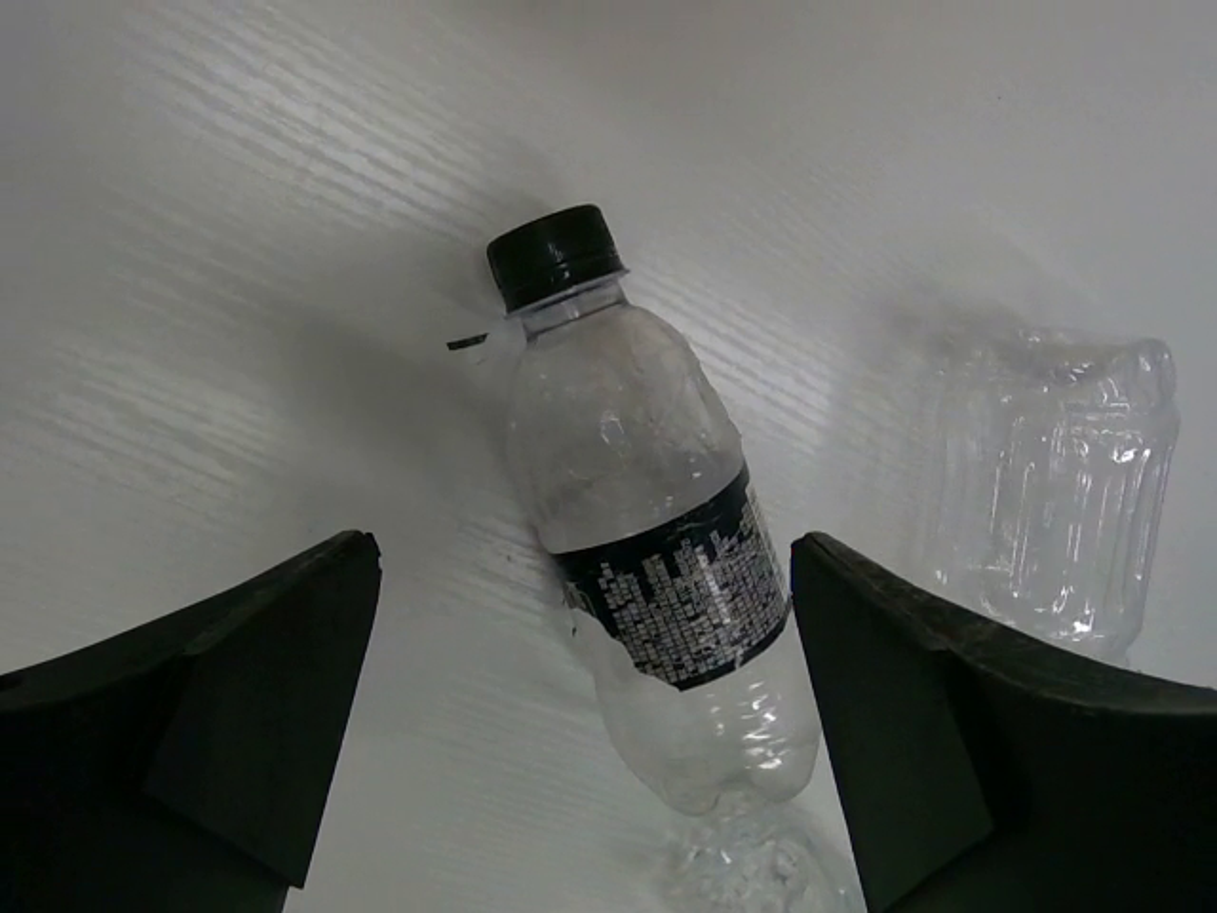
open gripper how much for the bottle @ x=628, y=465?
5.0cm.
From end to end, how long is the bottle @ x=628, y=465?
15.0cm.
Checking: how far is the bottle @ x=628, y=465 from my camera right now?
16.5cm.
